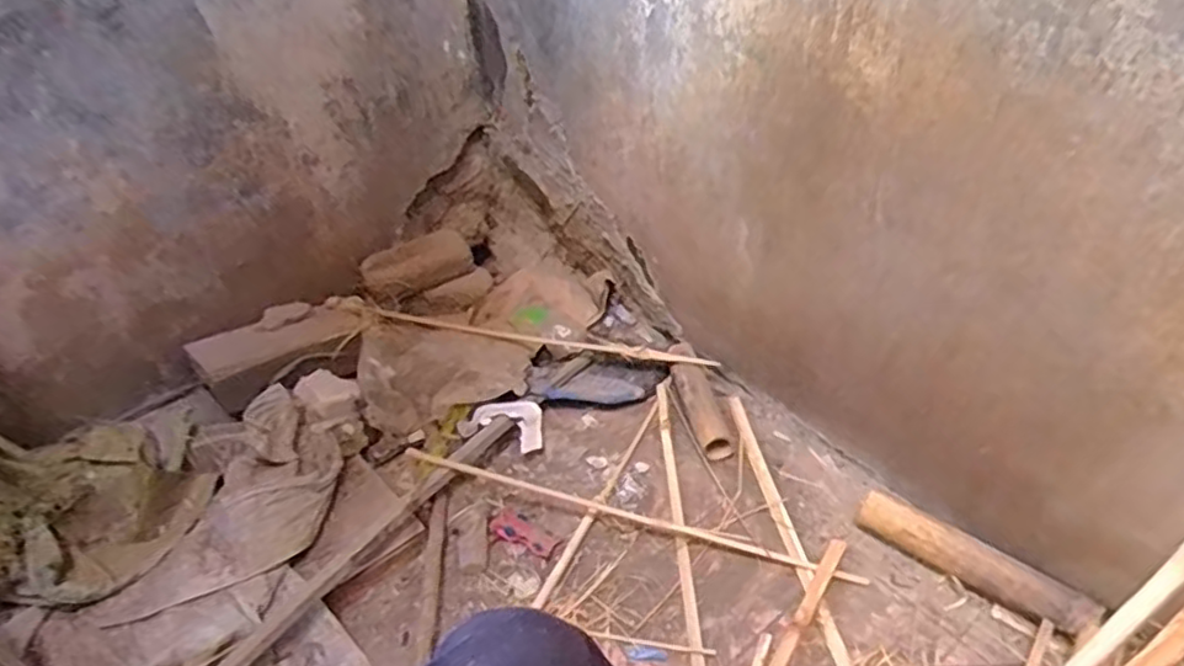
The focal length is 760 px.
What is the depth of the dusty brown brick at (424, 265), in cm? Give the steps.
Endpoints: (363, 286), (469, 244)
True span ≈ 22.2 cm
Span in the image = √((469 - 363)² + (286 - 244)²) = 114 px
Distance from the camera = focal length · true span / span in the image = 760 · 22.2 / 114 = 148.0 cm
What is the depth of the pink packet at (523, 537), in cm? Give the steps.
Endpoints: (490, 518), (553, 555)
True span ≈ 11.5 cm
Span in the image = √((553 - 490)² + (555 - 518)²) = 73 px
Distance from the camera = focal length · true span / span in the image = 760 · 11.5 / 73 = 119.7 cm
